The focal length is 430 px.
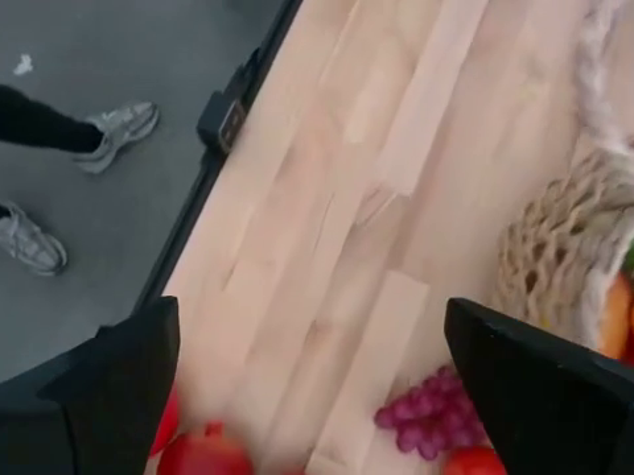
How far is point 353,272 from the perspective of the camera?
16.58 inches

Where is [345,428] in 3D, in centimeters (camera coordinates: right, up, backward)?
(2.5, -17.5, -39.6)

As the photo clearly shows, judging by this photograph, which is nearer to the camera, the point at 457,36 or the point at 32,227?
the point at 457,36

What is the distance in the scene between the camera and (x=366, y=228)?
430mm

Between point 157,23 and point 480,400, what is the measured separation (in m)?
1.770

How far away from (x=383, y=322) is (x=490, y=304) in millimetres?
104

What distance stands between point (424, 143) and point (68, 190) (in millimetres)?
1340

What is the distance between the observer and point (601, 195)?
12.05 inches

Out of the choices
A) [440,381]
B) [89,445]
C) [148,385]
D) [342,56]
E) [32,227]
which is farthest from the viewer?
[32,227]

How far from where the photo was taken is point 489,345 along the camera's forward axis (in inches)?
3.62

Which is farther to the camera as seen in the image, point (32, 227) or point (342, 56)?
point (32, 227)

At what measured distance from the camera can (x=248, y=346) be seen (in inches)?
15.68

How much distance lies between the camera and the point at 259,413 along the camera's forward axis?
0.389m

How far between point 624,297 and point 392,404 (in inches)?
7.79

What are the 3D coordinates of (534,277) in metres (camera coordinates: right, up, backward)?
(0.163, -0.030, -0.337)

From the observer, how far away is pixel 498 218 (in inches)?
17.42

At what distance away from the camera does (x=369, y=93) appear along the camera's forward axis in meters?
0.460
